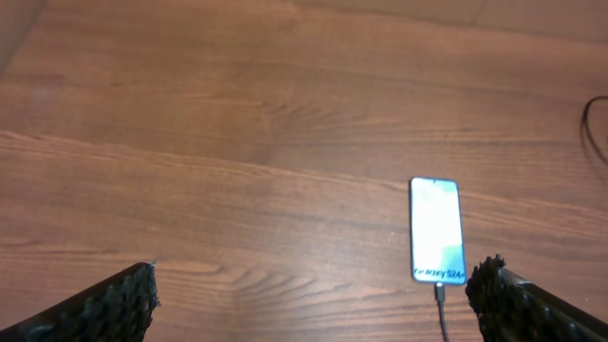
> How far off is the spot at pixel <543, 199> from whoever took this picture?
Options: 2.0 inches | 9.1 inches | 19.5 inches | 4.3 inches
19.5 inches
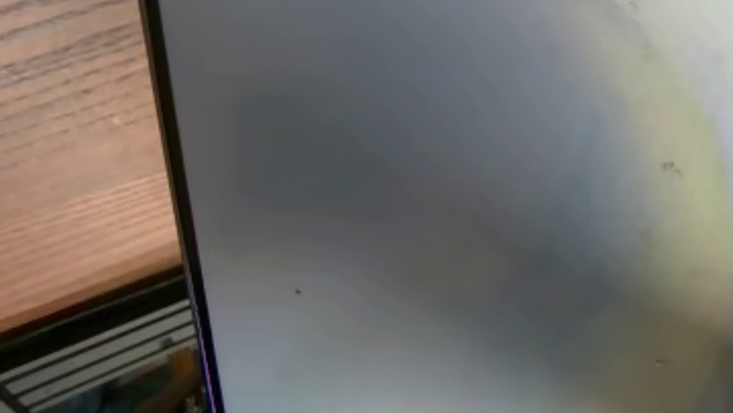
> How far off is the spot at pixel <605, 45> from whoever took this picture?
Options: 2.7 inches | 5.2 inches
2.7 inches
